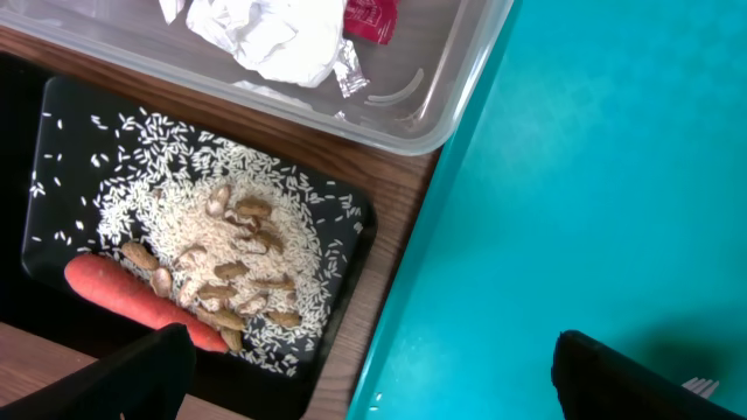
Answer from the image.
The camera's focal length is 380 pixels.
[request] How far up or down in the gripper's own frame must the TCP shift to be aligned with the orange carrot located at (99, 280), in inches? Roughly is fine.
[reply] The up/down move of the end effector in its own frame that lines it up with the orange carrot located at (99, 280) is 4 inches down.
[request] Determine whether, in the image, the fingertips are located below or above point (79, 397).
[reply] The fingertips appear above point (79, 397) in the image.
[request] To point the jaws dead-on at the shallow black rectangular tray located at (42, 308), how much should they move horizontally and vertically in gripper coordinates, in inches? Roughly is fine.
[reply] Move the gripper 10 inches left and 5 inches down.
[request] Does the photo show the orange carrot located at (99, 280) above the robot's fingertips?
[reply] Yes.
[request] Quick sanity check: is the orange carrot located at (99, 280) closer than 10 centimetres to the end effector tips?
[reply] No.
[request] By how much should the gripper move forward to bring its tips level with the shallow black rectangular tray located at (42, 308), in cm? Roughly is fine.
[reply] Estimated 16 centimetres.
